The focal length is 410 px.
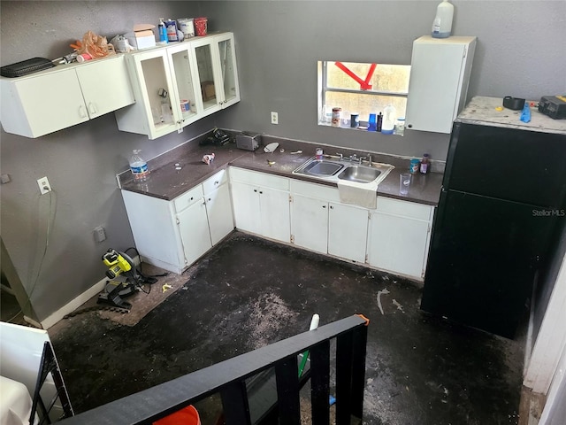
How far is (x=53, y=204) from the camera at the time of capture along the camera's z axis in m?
2.92

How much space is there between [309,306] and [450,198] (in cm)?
134

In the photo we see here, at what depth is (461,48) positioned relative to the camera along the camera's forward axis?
104 inches

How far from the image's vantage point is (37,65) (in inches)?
96.0

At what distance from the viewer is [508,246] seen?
2.50 metres

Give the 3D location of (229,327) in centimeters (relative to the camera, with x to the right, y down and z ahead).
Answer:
(-40, 85, 303)

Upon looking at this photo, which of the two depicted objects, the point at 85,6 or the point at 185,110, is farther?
the point at 185,110

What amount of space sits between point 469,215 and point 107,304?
278 cm

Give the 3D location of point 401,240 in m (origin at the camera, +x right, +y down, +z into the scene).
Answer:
(0.95, 0.22, 3.25)

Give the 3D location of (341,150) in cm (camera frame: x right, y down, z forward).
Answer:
(54, -57, 374)

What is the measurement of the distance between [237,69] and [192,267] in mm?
1923

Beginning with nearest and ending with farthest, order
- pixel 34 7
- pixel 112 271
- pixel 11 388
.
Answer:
pixel 11 388, pixel 34 7, pixel 112 271

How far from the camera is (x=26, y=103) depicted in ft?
7.74

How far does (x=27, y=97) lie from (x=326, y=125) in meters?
2.33

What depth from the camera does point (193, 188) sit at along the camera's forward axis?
11.3 feet

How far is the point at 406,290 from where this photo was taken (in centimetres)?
329

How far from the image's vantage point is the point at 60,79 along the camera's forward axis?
251 cm

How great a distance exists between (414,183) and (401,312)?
1.01 m

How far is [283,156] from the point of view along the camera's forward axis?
3900 mm

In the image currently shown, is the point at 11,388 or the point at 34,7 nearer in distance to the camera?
the point at 11,388

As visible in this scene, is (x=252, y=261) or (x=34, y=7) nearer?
(x=34, y=7)

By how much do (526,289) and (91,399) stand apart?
9.22ft

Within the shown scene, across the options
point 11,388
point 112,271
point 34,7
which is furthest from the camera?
point 112,271
